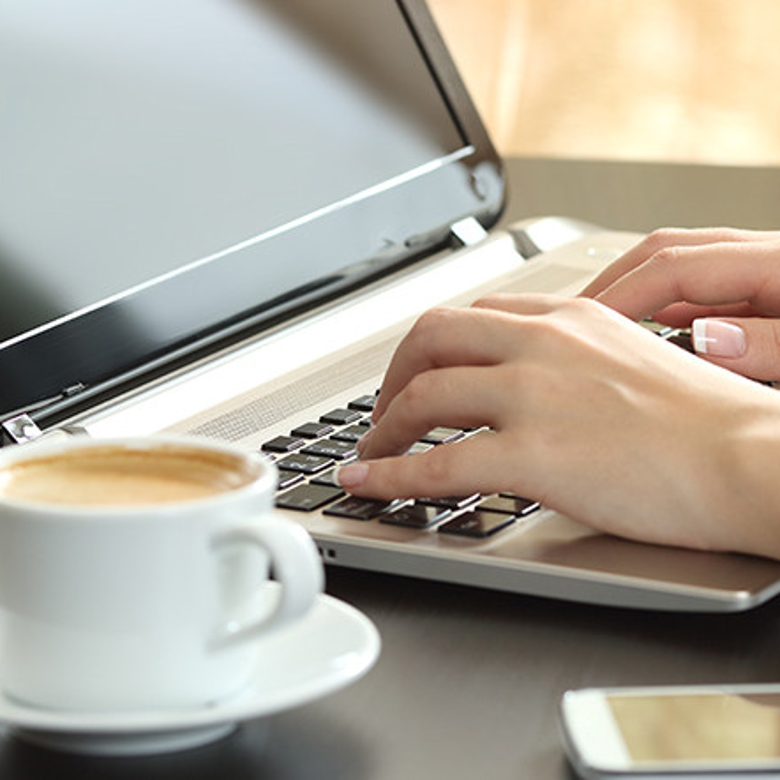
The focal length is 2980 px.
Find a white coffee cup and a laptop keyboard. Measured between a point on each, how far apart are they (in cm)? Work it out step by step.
White coffee cup: pixel (131, 570), depth ≈ 82.1 cm
Laptop keyboard: pixel (339, 449), depth ≈ 108.0 cm
Offset across the image ≈ 4.2 cm
Depth offset = 108.0 - 82.1 = 25.9 cm
Straight-line distance = sqrt(offset across the image^2 + depth offset^2) = sqrt(4.2^2 + 25.9^2) = 26.2 cm
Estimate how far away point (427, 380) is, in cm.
100.9
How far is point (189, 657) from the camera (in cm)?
83.1
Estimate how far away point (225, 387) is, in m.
1.181
